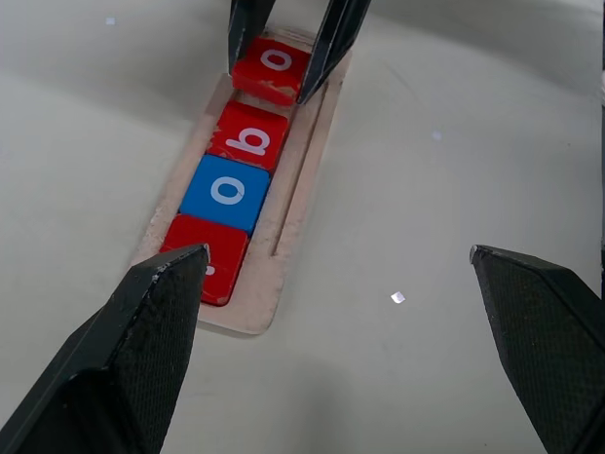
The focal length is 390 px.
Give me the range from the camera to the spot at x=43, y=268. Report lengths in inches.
5.9 in
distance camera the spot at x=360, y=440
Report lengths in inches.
5.5 in
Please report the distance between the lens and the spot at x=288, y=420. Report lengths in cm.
13.9 cm
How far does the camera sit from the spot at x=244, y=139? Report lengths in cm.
17.7 cm
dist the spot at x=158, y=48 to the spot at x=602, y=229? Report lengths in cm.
25.2 cm
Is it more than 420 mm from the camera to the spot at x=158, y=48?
no
